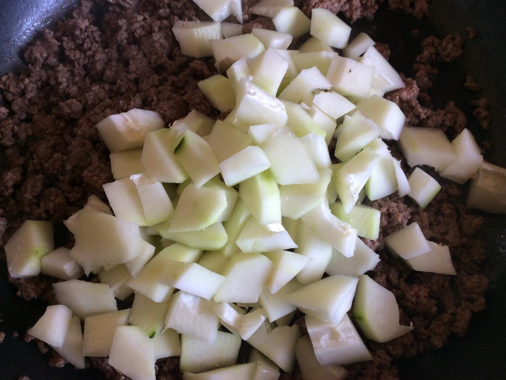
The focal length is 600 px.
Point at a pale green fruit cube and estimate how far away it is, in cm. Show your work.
Position in the image: (102, 239)
Opposite edges: (66, 227), (139, 245)
Apparent span = √((139 − 66)² + (245 − 227)²) = 75 px
Real span ≈ 2.8 cm
Distance from the camera = focal length × real span ÷ apparent span = 600 × 2.8 ÷ 75 = 22.4 cm
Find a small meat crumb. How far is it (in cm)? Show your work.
Position in the image: (481, 112)
Opposite edges: (478, 99), (485, 130)
Apparent span = √((485 − 478)² + (130 − 99)²) = 32 px
Real span ≈ 1.4 cm
Distance from the camera = focal length × real span ÷ apparent span = 600 × 1.4 ÷ 32 = 26.2 cm
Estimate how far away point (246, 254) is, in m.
0.223
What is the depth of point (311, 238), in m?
0.226
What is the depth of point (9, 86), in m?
0.256
